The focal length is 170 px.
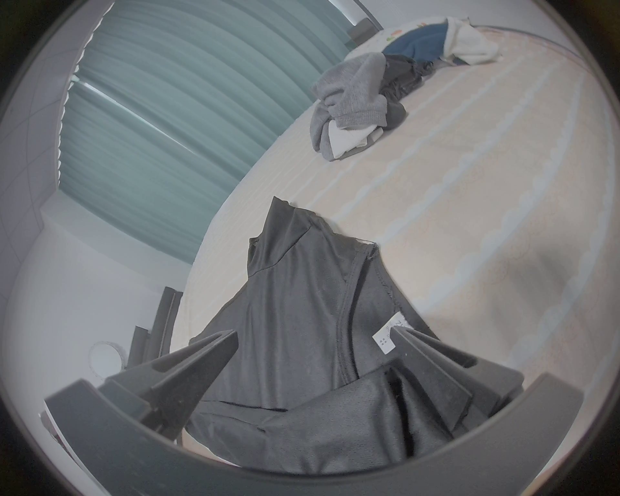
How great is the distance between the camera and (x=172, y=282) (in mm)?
1897

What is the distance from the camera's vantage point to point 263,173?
724 mm

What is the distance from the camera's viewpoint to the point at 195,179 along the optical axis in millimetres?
1353

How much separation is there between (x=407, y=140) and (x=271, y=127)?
1.354 m

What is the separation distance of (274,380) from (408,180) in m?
0.283

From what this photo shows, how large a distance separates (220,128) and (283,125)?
0.521m

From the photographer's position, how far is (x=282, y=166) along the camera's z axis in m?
0.550

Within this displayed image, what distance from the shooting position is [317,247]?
22.4 centimetres

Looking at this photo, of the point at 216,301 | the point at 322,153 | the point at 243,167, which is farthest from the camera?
the point at 243,167

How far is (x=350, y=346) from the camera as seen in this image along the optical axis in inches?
5.32

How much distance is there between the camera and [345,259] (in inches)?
6.73

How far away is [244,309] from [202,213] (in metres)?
1.800

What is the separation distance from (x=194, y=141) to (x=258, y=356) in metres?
1.669

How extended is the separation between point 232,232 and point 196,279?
38.8 cm

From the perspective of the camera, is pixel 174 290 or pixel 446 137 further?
pixel 174 290

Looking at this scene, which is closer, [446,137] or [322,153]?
[446,137]

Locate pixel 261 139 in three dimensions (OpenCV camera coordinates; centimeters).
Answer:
(-40.8, -91.1, 122.2)

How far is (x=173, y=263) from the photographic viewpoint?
6.692 ft

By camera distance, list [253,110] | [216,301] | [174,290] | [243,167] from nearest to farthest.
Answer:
[216,301]
[253,110]
[243,167]
[174,290]

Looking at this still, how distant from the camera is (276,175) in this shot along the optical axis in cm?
54.0

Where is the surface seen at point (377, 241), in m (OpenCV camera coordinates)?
(0.073, -0.007, 0.172)

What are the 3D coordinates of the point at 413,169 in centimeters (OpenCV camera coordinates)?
(12.7, -9.6, 17.3)
